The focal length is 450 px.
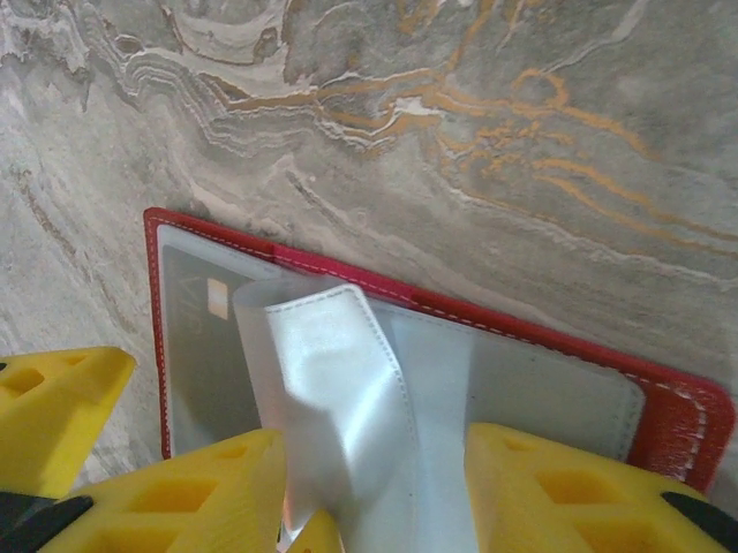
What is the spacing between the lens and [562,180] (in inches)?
3.07

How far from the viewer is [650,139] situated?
0.07 metres

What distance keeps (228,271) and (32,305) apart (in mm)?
196

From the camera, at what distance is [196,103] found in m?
0.13

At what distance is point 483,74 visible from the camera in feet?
0.27

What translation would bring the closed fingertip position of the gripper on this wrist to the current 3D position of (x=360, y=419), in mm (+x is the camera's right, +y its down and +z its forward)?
(-3, -2, 11)

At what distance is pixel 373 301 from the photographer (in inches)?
4.12

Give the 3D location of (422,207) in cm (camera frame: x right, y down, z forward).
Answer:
(1.1, -1.5, 9.5)

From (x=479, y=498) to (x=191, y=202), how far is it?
0.385 feet

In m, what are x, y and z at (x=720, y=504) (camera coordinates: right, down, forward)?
(0.058, 0.038, 0.074)

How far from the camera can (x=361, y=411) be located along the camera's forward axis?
0.10 meters

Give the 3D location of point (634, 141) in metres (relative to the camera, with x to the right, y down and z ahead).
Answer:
(0.042, -0.022, 0.071)

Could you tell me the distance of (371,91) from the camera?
0.317 feet

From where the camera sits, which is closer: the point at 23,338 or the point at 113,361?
the point at 113,361

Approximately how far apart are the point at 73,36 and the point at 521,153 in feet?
0.57

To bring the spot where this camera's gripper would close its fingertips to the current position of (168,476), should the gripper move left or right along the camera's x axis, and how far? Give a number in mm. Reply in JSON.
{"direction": "left", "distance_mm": 33}

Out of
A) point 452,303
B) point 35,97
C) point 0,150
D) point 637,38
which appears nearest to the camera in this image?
point 637,38

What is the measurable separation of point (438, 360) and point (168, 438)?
14.2cm

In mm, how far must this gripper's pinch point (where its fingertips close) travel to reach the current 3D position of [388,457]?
16

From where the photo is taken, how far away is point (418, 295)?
0.326 feet

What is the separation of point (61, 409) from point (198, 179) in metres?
0.09

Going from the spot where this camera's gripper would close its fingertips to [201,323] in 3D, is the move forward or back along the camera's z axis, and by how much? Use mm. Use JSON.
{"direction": "forward", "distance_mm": 53}

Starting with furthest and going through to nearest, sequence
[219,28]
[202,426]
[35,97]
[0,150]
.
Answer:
[0,150], [35,97], [202,426], [219,28]

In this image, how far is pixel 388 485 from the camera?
0.11 meters

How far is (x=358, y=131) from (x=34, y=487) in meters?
0.17

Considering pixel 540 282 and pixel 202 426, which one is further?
pixel 202 426

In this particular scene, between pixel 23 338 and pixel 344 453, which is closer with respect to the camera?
pixel 344 453
